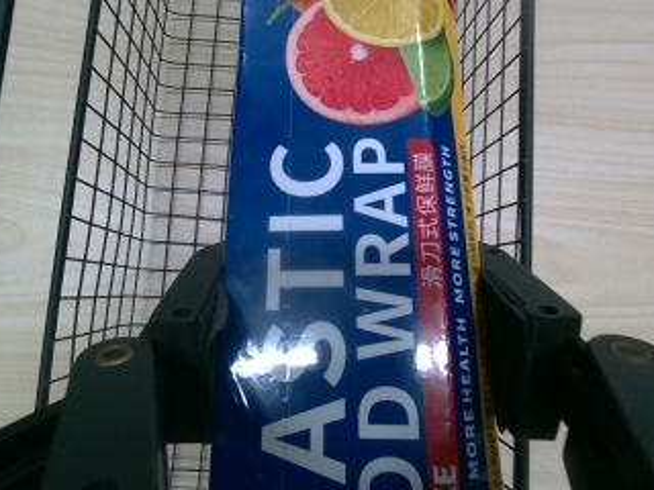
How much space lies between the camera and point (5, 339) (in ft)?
0.649

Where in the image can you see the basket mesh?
(135, 154)

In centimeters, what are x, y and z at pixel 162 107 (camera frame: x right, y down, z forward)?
(-8.2, -6.8, 21.4)

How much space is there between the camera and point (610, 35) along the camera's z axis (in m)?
0.244

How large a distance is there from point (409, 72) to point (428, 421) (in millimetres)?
70

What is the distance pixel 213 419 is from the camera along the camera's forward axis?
2.95 inches

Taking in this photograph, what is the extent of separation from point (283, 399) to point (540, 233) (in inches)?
7.59

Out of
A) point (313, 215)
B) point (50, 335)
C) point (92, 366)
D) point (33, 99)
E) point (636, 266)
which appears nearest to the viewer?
point (92, 366)

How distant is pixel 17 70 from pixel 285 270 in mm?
214

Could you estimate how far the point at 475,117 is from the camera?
0.762ft

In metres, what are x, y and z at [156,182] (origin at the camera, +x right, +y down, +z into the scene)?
(-0.083, -0.030, 0.210)

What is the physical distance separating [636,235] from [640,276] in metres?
0.021

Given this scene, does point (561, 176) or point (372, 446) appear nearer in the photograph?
point (372, 446)

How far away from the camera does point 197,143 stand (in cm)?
21.4

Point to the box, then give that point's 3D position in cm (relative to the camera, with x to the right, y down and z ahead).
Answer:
[350,254], at (0.4, 0.2, 8.4)

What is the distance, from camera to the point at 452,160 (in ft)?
0.299

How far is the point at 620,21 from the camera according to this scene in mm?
245

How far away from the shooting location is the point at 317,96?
9.3 cm

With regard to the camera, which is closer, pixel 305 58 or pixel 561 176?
pixel 305 58
